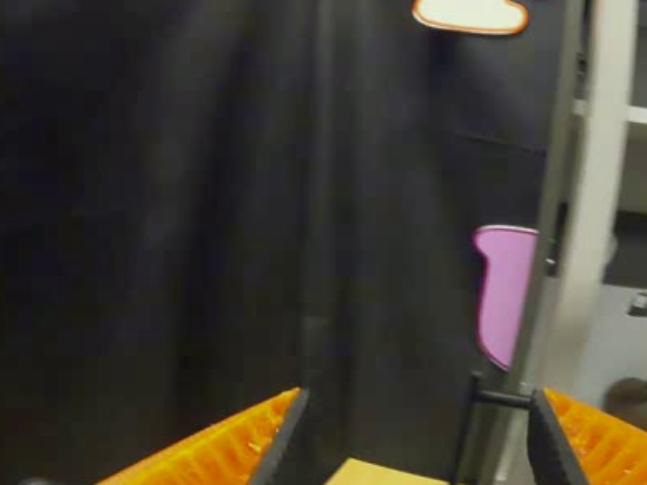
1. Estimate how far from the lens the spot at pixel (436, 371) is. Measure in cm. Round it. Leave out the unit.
87
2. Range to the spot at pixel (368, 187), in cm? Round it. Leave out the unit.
84
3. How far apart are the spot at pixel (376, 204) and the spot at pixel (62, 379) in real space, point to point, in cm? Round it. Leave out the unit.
56
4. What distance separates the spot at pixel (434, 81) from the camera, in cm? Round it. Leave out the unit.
76
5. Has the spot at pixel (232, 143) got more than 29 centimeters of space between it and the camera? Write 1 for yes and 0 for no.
1
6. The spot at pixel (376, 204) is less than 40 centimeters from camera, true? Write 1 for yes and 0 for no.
0
